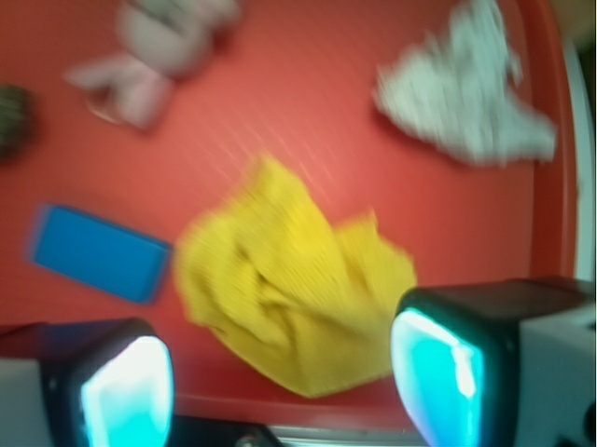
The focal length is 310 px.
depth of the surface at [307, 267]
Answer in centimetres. About 11.9cm from the camera.
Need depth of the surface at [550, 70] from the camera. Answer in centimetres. Depth: 14.2cm.
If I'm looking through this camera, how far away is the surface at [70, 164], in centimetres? Roughly 14.7cm from the viewpoint.
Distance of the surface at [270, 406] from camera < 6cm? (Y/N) N
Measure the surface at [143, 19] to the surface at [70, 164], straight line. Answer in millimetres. roughly 78mm
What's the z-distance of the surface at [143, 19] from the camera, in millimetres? The depth is 133mm.
